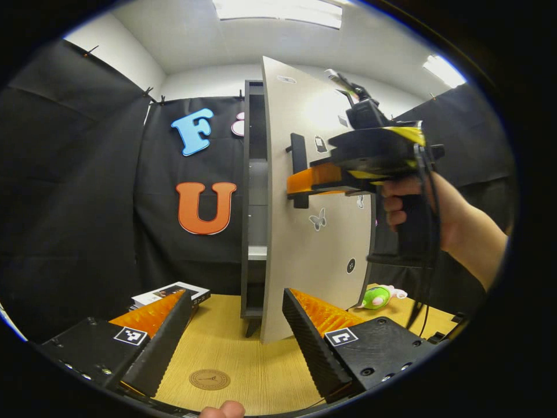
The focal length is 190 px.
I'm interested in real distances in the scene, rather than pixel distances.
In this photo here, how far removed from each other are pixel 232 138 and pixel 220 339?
107.6cm

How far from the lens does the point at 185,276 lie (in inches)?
31.87

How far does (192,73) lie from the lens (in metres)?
1.238

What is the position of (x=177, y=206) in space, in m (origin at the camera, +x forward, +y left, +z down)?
(0.838, 0.508, -0.012)

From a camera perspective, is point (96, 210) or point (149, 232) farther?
point (149, 232)

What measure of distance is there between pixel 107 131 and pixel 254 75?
1.370 meters

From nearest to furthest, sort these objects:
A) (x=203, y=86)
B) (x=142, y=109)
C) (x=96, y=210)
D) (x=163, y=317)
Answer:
(x=163, y=317) → (x=96, y=210) → (x=142, y=109) → (x=203, y=86)

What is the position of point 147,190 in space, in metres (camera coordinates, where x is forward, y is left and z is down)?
(0.786, 0.672, -0.115)

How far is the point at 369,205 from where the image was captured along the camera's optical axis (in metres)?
0.496

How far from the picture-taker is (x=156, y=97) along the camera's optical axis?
0.879 meters

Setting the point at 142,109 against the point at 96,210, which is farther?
the point at 142,109

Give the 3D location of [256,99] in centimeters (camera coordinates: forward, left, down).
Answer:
(52.8, 5.6, -42.2)

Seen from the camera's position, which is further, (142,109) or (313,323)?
(142,109)

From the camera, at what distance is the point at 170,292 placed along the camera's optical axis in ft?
1.705

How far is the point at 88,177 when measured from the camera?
1.541 feet

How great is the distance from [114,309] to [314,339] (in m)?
1.048

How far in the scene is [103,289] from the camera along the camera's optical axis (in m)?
0.494

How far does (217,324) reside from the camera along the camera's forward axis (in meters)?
0.517

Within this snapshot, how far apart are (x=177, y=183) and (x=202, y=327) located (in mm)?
785

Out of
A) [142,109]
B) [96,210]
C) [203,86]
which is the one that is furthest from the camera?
[203,86]

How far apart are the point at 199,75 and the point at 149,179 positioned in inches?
54.15

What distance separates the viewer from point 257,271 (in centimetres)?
46.4

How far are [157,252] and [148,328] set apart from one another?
942 mm
